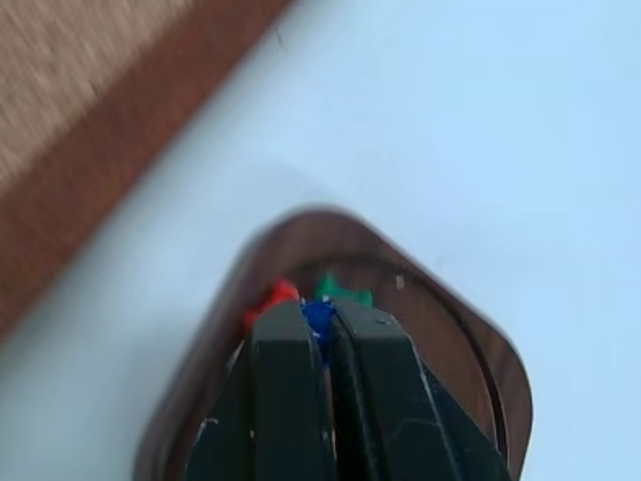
Query: From where the camera stands, is the point at [355, 56] or the point at [43, 31] closer?
Result: The point at [43, 31] is closer.
Query: From where the camera stands, is the blue pushpin at [318, 311] or the point at [15, 21] closer?
Result: The blue pushpin at [318, 311] is closer.
Query: From where the camera stands, is the point at [62, 459] or the point at [207, 21] closer?
Result: The point at [62, 459] is closer.
Query: From where the camera stands, is the point at [440, 309] or the point at [5, 223] closer?
Result: The point at [5, 223] is closer.
Query: Distance, the blue pushpin at [318, 311] to the point at [62, 459]? I need it in cm. No need to be exact.
Result: About 5 cm apart.
